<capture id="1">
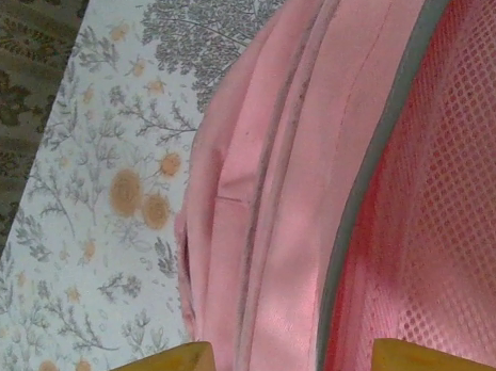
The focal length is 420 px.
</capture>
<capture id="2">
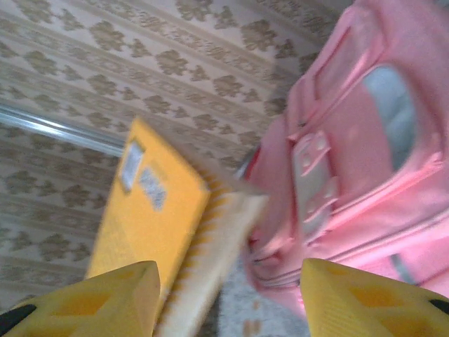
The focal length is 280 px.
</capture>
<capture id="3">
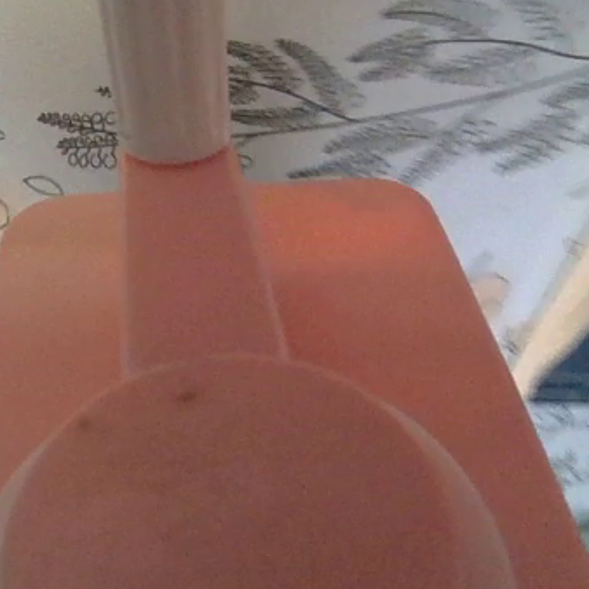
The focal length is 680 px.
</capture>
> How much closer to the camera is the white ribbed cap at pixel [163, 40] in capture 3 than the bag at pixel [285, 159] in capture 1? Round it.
0.08 m
